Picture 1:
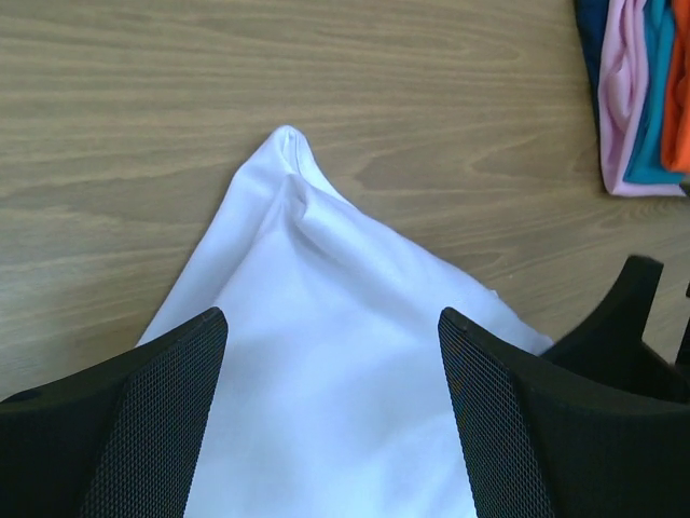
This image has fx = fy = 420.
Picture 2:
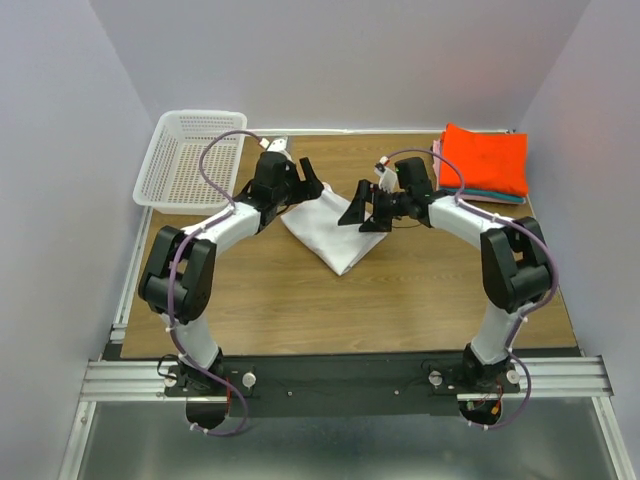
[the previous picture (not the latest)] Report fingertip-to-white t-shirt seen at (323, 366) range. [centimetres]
Around 10 cm.
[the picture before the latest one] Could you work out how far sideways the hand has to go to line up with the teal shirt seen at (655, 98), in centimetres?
27 cm right.
